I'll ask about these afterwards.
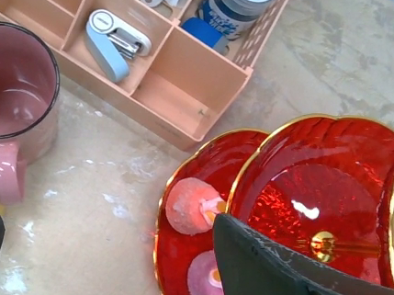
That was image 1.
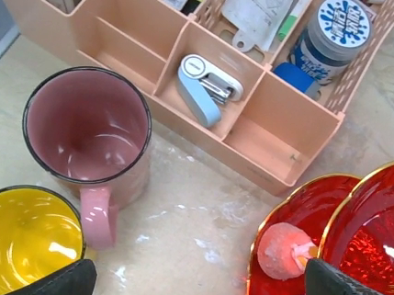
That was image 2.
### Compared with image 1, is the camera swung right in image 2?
No.

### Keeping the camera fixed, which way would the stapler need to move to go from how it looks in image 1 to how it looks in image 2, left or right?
Right.

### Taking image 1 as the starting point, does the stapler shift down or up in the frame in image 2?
Down.

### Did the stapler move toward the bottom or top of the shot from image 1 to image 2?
Bottom.

